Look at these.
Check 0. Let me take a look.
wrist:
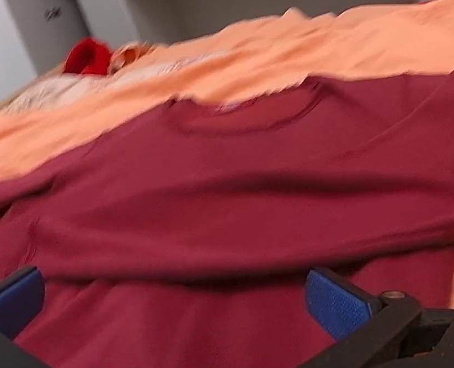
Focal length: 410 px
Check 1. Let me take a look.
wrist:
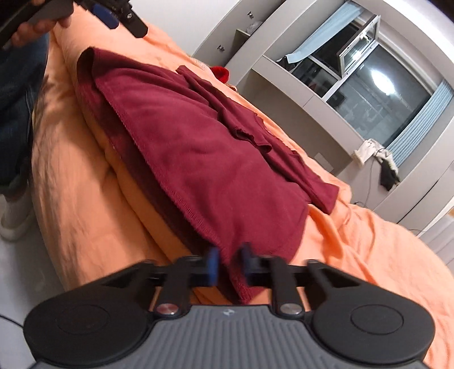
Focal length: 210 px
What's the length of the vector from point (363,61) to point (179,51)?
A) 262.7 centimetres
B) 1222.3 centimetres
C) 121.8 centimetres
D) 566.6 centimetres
A

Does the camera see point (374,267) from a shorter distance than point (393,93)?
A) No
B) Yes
B

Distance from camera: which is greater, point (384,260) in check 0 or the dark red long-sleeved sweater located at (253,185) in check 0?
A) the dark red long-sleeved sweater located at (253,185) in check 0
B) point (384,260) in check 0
A

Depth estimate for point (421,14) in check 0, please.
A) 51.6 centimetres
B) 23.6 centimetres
A

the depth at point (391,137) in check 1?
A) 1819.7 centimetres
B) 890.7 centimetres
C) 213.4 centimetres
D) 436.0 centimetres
C

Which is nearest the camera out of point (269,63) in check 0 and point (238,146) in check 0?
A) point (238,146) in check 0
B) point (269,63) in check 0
A

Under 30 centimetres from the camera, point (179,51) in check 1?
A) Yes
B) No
B

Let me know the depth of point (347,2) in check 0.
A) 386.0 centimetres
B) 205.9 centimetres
B

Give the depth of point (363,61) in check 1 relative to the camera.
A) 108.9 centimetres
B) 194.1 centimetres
B

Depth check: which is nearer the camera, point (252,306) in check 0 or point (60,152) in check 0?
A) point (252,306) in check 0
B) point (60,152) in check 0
A

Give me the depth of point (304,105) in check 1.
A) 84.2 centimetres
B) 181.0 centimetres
B

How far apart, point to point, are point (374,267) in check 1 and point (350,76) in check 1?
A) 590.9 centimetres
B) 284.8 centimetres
B

